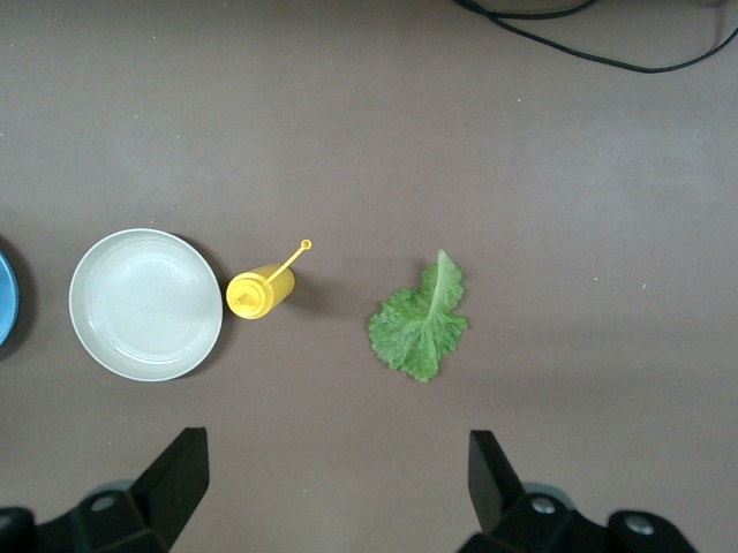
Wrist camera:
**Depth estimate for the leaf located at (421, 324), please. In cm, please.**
Its depth is about 56.8 cm.

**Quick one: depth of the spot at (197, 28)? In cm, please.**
Close to 54.9 cm.

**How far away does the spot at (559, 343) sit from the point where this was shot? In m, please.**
Roughly 0.590 m from the viewpoint.

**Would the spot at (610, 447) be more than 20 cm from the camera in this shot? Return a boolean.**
True

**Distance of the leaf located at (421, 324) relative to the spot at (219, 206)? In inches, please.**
approx 11.8 in

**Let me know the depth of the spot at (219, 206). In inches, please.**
Somewhere near 22.6 in.

